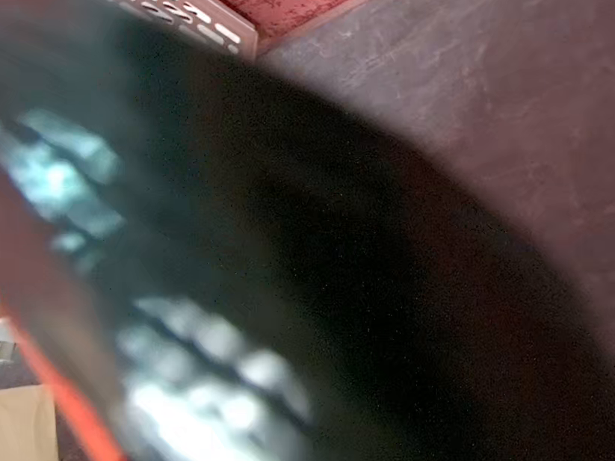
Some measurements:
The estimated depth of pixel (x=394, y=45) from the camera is 13.3 inches.
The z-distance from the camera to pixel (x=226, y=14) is 18.1 inches.
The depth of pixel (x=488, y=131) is 10.4 inches.
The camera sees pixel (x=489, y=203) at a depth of 10.0 inches.
